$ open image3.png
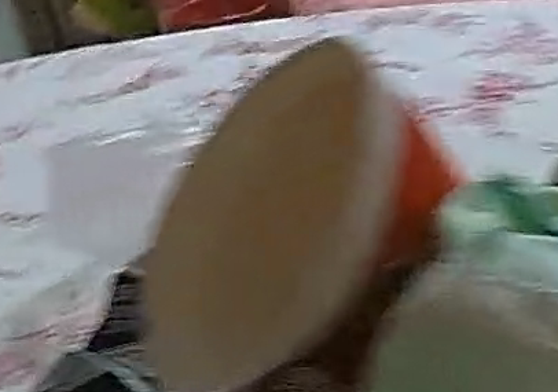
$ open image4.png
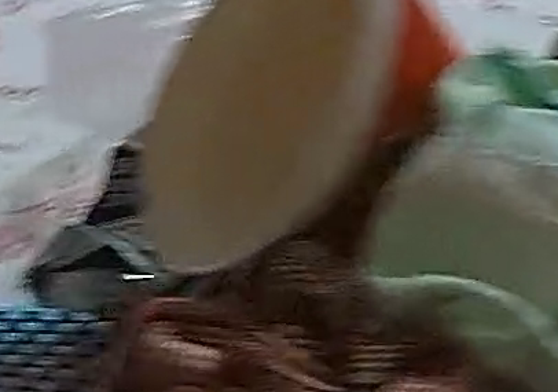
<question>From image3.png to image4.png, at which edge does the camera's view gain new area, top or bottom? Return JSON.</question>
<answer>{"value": "bottom"}</answer>
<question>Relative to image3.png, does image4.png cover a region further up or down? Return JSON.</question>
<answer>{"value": "down"}</answer>
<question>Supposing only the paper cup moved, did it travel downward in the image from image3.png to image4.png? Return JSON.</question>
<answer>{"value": "no"}</answer>
